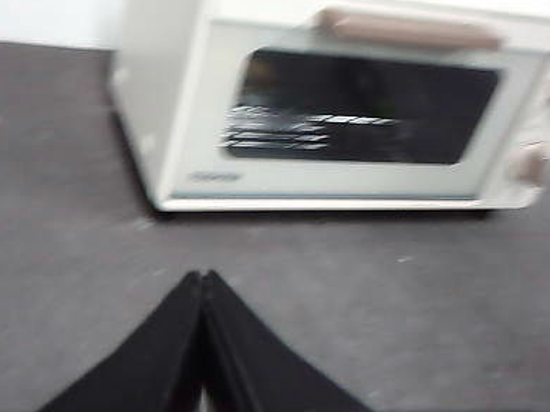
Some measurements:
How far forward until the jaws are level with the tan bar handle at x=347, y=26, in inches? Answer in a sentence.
Depth-wise, along the approach, the tan bar handle at x=347, y=26 lies in front of the fingers by 11.9 in.
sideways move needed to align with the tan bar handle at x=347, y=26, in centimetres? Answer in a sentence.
Laterally, the tan bar handle at x=347, y=26 lies away from the gripper tips by 9.0 cm to the right.
